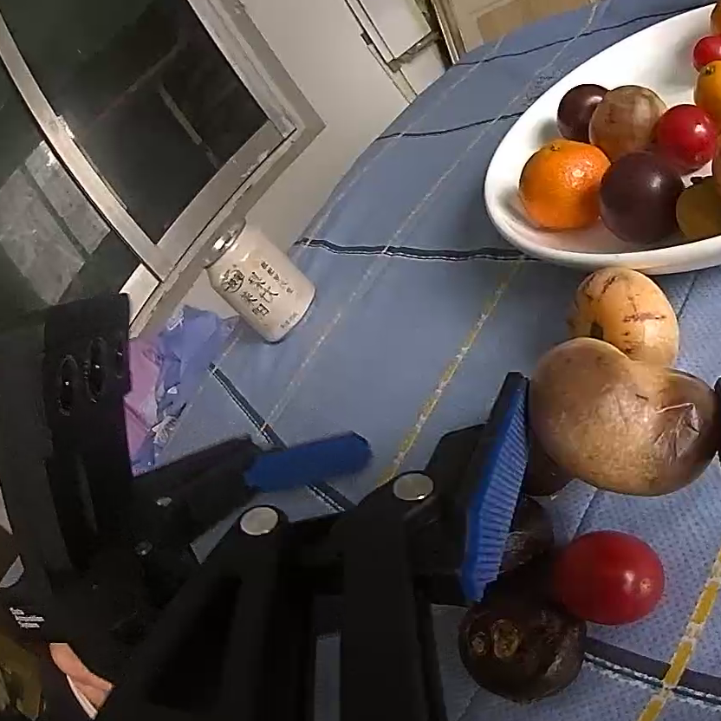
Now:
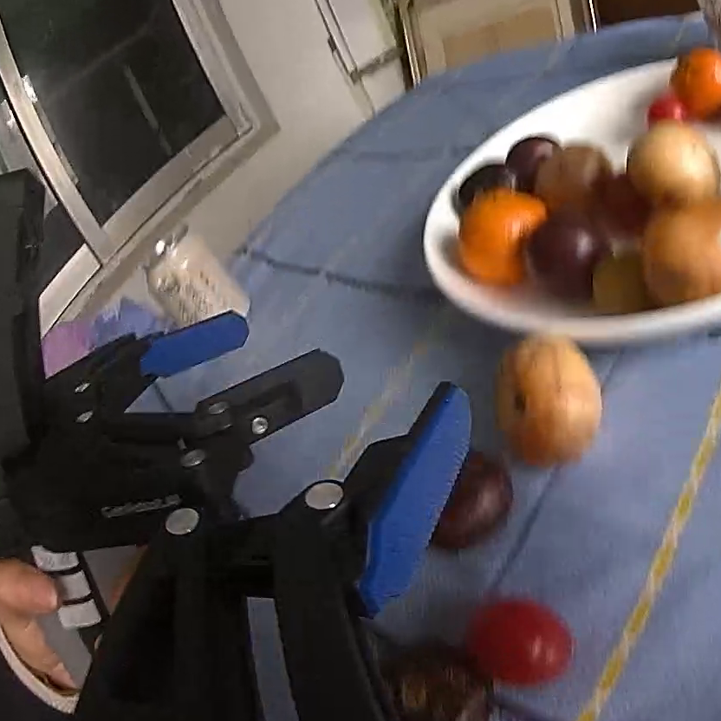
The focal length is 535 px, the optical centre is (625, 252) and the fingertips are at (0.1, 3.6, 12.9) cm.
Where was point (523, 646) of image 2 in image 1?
[614, 585]
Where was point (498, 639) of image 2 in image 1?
[588, 581]
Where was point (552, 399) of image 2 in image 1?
[629, 329]
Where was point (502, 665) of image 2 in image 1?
[592, 607]
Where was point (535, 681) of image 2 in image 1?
[628, 619]
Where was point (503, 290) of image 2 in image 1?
[573, 235]
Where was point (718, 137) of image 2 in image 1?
out of view
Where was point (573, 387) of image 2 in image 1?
[648, 315]
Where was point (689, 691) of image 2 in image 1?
out of view
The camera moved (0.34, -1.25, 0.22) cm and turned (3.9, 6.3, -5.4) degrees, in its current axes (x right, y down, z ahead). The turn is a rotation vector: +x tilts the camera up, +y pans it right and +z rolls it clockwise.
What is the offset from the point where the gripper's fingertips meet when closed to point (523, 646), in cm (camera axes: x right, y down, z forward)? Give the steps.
Match in image 1: (614, 585)
Lens distortion: too large to triangulate
Depth ≈ 11.6 cm
Right of the camera ≈ -2.8 cm
Down from the camera ≈ 10.9 cm
Offset = (right, down, depth) - fingertips = (-2.8, 10.9, 11.6) - (0.1, 3.6, 12.9) = (-2.9, 7.3, -1.3) cm
If I closed now, would that point be between the fingertips? no
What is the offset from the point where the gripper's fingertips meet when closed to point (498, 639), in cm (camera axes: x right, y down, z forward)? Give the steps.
Match in image 1: (588, 581)
Lens distortion: too large to triangulate
Depth ≈ 11.8 cm
Right of the camera ≈ -3.6 cm
Down from the camera ≈ 10.8 cm
Offset = (right, down, depth) - fingertips = (-3.6, 10.8, 11.8) - (0.1, 3.6, 12.9) = (-3.7, 7.2, -1.1) cm
If I closed now, would that point be between the fingertips? no
